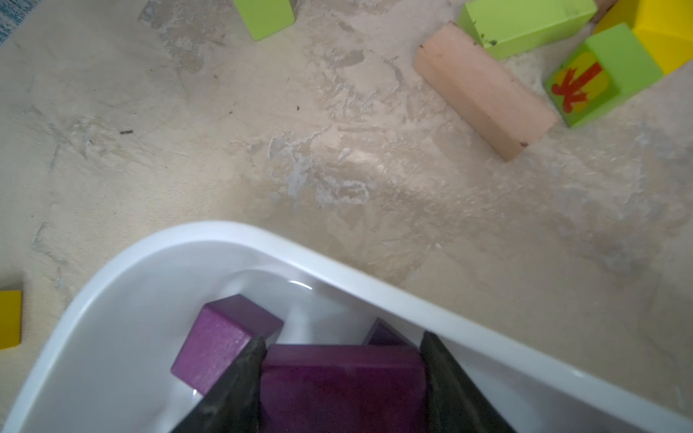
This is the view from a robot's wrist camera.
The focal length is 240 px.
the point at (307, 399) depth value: 8 centimetres
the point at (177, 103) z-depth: 16 centimetres
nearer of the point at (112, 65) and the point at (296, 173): the point at (296, 173)
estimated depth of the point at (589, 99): 12 centimetres
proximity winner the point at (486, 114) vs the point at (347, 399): the point at (347, 399)
